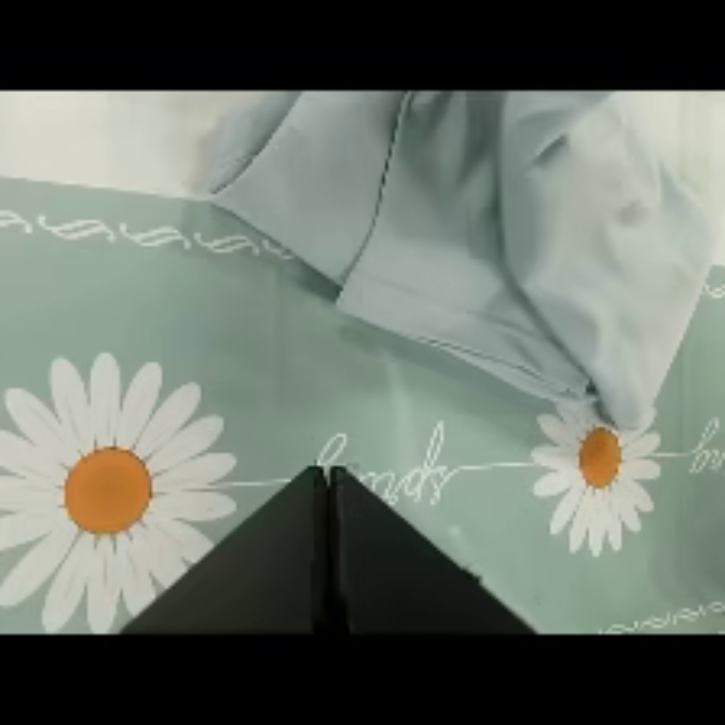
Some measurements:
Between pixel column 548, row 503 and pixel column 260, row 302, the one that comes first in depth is pixel column 260, row 302.
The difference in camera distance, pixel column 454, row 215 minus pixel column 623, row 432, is -0.077m.
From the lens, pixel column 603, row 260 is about 0.503m away.
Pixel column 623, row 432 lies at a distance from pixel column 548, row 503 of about 0.081m.
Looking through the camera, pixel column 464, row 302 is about 0.443m away.
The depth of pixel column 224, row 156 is 0.366m.
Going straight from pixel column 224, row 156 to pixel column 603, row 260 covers 0.266m.
